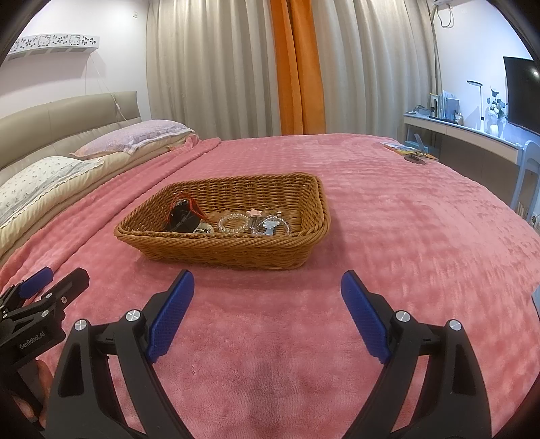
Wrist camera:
**Which is farther away in this picture, the bed at <387, 209> or the wicker basket at <236, 251>? Use a full sentence.**
Between the wicker basket at <236, 251> and the bed at <387, 209>, the one that lies farther from the camera is the bed.

**please estimate depth for the spot at pixel <227, 116>
Report lengths in m. Use a full sentence.**
The spot at pixel <227, 116> sits 1.771m from the camera.

**Estimate the camera's range to the spot at pixel <175, 242>. Report lengths in m. Use a full sentence.**
The distance from the camera to the spot at pixel <175, 242> is 0.204m.

**What distance separates the wicker basket at <236, 251> from the spot at pixel <391, 142> in m? Use a full sentence.**
Going straight from the wicker basket at <236, 251> to the spot at pixel <391, 142> covers 1.156m.

